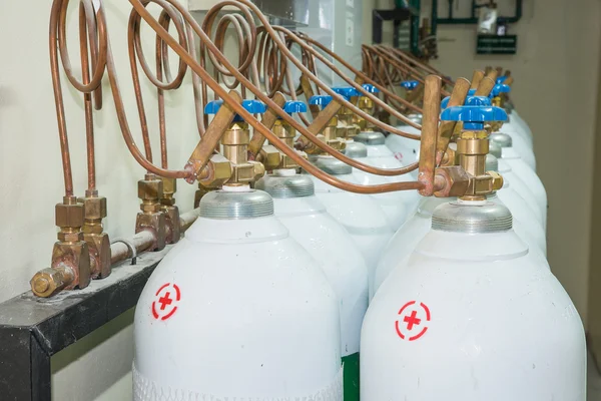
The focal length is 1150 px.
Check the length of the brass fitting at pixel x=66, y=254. 97mm.
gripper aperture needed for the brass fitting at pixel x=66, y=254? 39mm.
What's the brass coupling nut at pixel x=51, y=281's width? 25mm.
